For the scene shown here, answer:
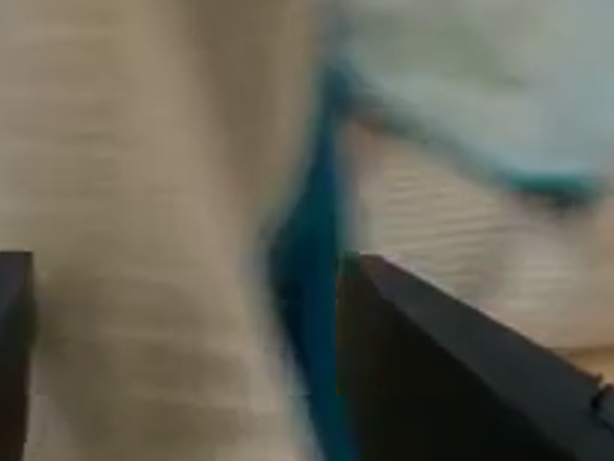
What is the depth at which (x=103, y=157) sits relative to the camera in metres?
0.115

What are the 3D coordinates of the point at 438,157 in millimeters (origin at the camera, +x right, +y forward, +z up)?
(43, 349, 26)

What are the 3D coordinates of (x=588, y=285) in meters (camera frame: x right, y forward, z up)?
(0.079, 0.306, -0.015)

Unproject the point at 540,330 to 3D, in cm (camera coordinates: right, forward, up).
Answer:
(6.3, 29.6, -2.7)

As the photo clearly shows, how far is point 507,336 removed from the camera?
0.294 feet

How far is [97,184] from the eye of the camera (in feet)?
0.376

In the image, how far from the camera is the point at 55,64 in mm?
116

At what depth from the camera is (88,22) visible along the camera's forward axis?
0.381ft

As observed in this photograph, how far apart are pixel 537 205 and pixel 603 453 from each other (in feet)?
0.892

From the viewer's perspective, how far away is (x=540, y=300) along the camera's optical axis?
0.984 feet

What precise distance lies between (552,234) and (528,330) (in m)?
0.038

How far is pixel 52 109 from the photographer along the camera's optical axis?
0.116 meters

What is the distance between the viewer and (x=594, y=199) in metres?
0.327

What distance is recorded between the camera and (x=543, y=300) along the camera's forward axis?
300mm
